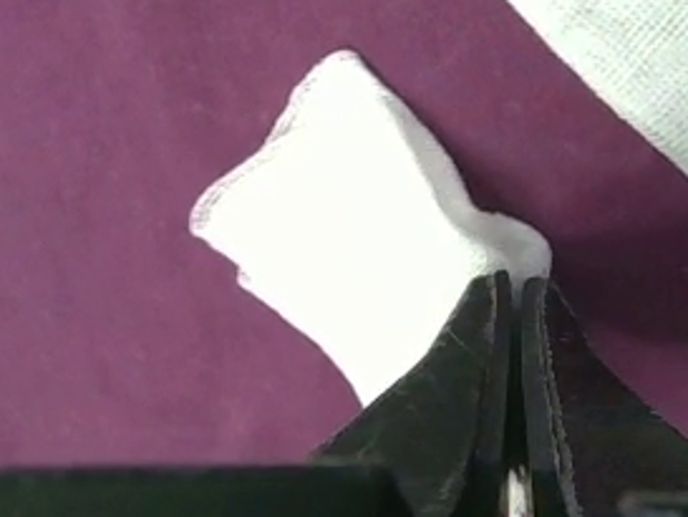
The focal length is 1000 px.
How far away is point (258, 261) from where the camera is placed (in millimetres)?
178

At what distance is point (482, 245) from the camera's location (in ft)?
0.481

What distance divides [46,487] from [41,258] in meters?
0.211

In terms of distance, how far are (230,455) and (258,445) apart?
0.039ft

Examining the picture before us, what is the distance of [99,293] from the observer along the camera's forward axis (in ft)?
0.765

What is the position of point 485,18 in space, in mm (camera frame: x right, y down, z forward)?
(19, -33, 133)

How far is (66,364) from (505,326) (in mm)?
164

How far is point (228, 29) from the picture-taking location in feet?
0.540

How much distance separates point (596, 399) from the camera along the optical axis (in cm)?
9.5

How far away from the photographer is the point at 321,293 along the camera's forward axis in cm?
17.3

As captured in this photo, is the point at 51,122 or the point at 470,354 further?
the point at 51,122

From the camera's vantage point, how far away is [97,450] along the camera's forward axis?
0.903 feet

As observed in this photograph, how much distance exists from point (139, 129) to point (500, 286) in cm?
8.5

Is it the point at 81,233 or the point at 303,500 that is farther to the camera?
the point at 81,233

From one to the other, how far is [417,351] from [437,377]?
6.0 centimetres

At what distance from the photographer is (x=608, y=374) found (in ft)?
0.335

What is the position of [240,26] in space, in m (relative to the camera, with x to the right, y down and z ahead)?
(-0.016, -0.037, 0.162)

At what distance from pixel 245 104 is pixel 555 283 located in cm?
6.1

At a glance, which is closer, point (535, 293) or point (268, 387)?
point (535, 293)

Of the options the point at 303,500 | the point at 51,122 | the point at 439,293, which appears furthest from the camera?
the point at 51,122

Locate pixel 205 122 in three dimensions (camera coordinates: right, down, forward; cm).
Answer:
(-2.4, -2.4, 18.0)

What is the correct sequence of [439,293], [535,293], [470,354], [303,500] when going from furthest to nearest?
[439,293], [535,293], [470,354], [303,500]

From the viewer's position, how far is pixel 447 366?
0.351 ft
